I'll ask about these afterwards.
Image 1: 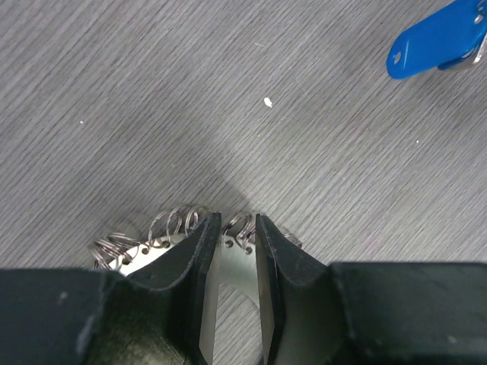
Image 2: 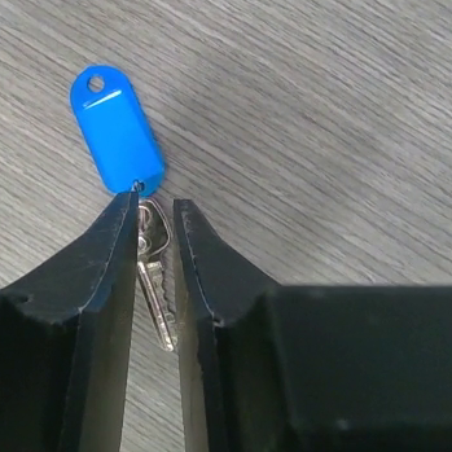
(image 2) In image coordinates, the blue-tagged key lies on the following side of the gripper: left.
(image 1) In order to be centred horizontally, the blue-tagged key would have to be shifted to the left.
